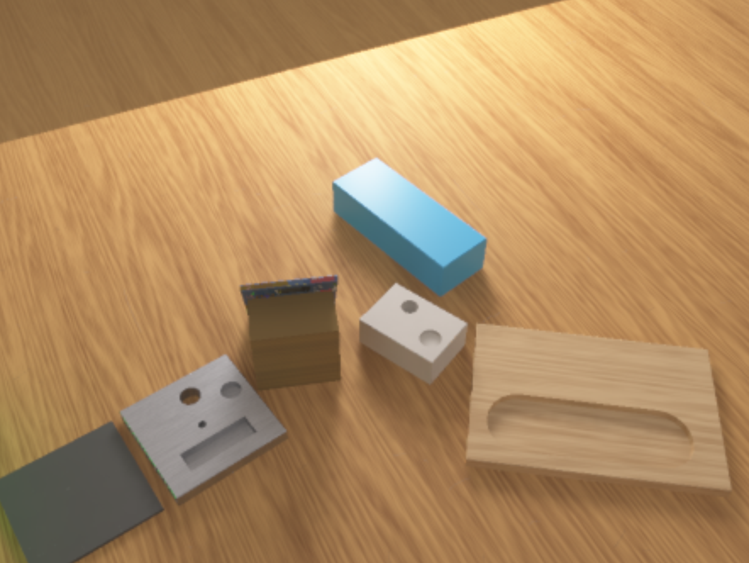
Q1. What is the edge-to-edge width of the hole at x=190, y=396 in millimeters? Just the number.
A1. 14

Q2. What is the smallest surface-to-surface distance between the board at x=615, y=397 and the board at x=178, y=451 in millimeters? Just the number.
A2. 115

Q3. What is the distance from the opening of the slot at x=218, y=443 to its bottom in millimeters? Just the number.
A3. 7

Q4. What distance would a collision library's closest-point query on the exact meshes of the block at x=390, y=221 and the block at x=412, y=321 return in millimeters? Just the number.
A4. 27

